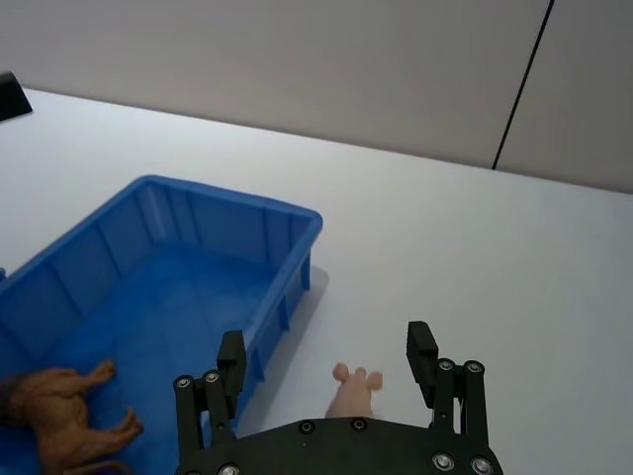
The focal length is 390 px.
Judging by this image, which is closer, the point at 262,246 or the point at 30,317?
the point at 30,317

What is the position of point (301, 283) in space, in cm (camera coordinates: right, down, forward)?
(-1.2, 3.9, 33.1)

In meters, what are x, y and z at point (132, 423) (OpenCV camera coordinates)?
(-0.113, 0.114, 0.238)

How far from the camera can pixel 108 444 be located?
219 mm

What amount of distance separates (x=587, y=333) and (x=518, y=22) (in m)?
0.32

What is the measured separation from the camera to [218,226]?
0.36 meters

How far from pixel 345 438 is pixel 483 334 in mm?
248

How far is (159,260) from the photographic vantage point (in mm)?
368

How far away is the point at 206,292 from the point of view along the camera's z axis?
341 millimetres

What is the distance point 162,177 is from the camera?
1.154 ft

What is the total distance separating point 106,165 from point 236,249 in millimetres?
266

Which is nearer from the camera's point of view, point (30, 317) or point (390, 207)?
point (30, 317)

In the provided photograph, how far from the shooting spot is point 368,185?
0.48 m

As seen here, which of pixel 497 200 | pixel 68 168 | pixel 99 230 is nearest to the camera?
pixel 99 230

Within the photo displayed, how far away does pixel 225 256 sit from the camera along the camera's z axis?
37.6cm

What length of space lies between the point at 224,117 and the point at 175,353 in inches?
16.48

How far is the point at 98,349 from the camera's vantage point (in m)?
0.29
